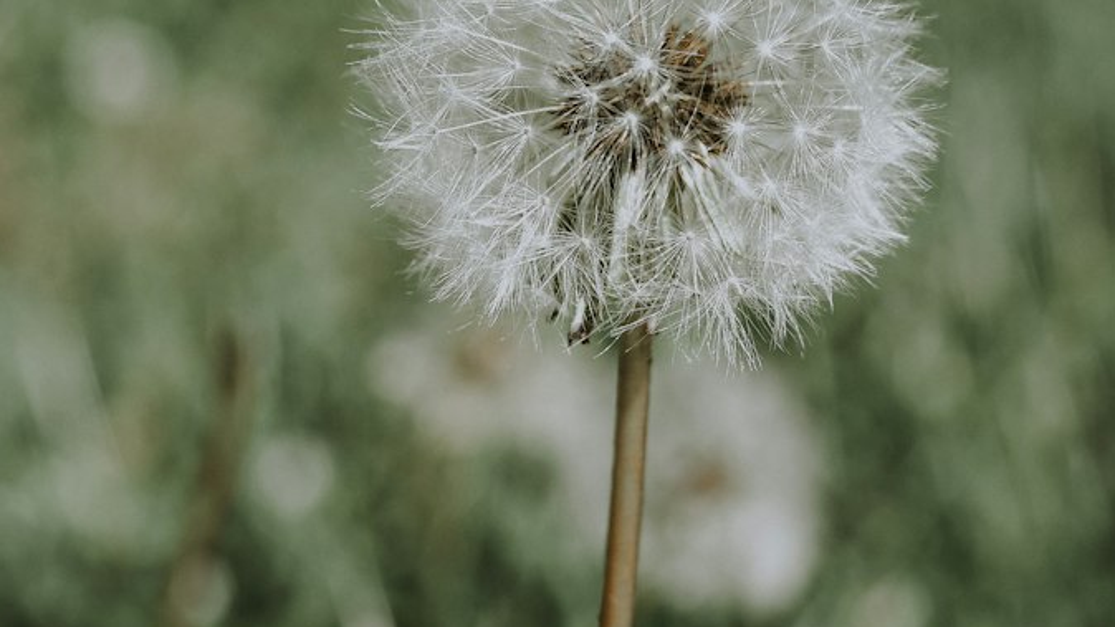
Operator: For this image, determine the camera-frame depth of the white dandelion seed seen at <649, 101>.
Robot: 24.7 cm
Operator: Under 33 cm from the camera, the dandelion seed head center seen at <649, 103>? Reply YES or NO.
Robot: YES
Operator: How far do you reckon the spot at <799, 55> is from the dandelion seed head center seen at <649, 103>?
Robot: 2.9 cm
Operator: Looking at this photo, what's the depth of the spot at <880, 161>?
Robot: 26.9 cm
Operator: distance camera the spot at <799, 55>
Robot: 27.2 cm
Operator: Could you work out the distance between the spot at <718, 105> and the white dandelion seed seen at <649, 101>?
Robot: 0.6 cm
